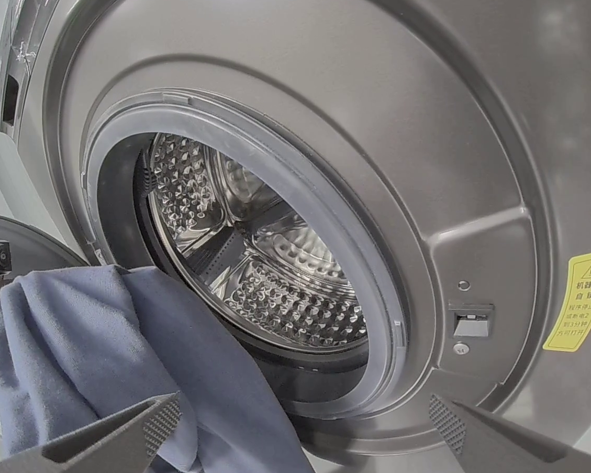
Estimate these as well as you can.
farther target (pixel (379, 303), pixel (126, 262)): pixel (126, 262)
farther of pixel (372, 437) and pixel (69, 105): pixel (372, 437)
pixel (199, 365) to pixel (379, 303) dist: 0.139 m
pixel (442, 468) z distance from camera: 0.192 m
